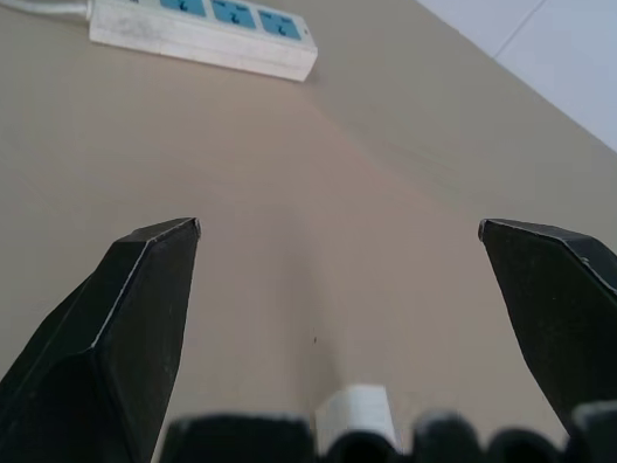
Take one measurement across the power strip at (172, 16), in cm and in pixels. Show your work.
Physical size ≈ 18.0 cm
Edges: (94, 1), (316, 45)
Size in the image = √((316 − 94)² + (45 − 1)²) = 226 px
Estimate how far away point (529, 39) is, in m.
0.668
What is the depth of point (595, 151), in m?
0.675
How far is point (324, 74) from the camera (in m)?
0.456
